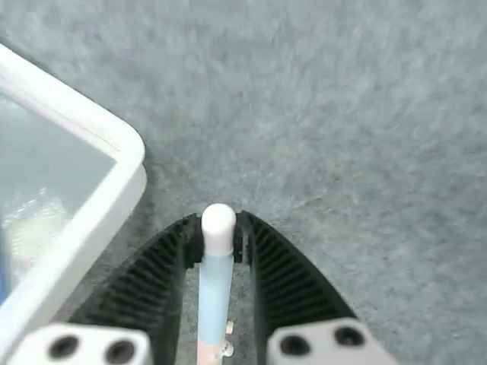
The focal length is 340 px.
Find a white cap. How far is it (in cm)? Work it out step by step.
Pixel: (218, 226)
Opposite edges: (218, 204), (218, 254)
Size in pixels = 254 - 204 = 50 px
Physical size ~ 1.9 cm
Depth = focal length * physical size / size in pixels = 340 * 1.9 / 50 = 12.9 cm
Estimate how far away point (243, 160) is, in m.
0.189
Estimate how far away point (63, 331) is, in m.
0.072
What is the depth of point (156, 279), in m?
0.096
